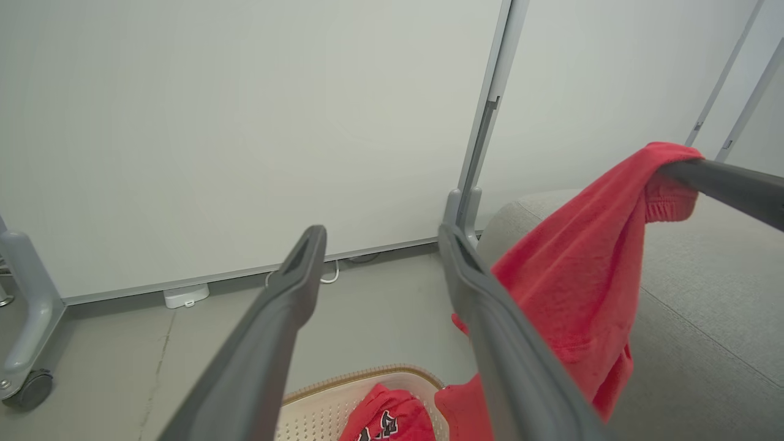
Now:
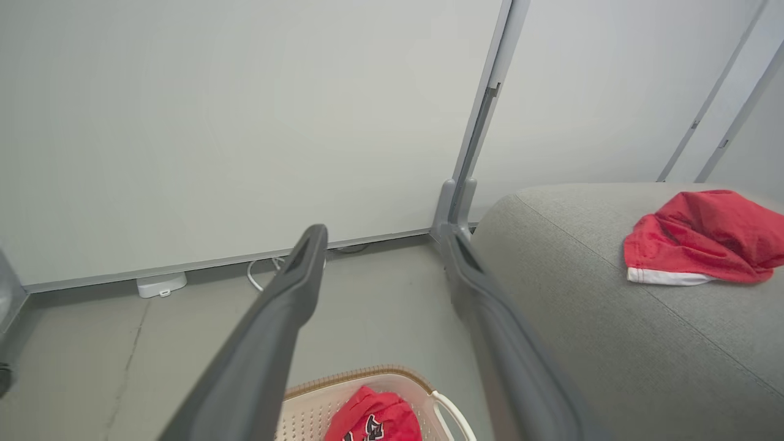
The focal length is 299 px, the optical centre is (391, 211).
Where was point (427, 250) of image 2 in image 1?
[436, 258]
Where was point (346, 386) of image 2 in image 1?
[361, 384]
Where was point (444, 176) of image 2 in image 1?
[450, 186]
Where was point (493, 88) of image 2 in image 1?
[493, 101]
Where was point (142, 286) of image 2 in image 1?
[169, 298]
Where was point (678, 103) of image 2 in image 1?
[679, 106]
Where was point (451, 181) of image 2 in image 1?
[456, 191]
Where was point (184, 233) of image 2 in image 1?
[207, 246]
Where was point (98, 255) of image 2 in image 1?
[130, 268]
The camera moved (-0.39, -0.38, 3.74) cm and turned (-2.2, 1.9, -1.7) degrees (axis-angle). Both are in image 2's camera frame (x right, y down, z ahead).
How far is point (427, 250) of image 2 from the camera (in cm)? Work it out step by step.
Same point in image 1: (436, 258)
Lens distortion: small
Corrected for the turn = (436, 258) rotated by (2.2, -1.9, 1.7) degrees = (424, 247)
Shift in x = 424 - 427 = -3 px, too small to triangulate
Depth by eye ≈ 94.8 cm
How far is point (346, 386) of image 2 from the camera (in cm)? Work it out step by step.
Same point in image 1: (361, 384)
Lens distortion: small
Corrected for the turn = (361, 384) rotated by (2.2, -1.9, 1.7) degrees = (347, 369)
Shift in y = 369 - 386 = -17 px
Pixels from centre = 369 - 211 = 158 px
Depth = (focal length · move down - pixels from centre · move ahead) / shift = (299 · (-0.38) - 158 · 3.74) / (-17) = (-113.62 - 590.92) / (-17) = -704.54 / (-17) = 41.4 cm
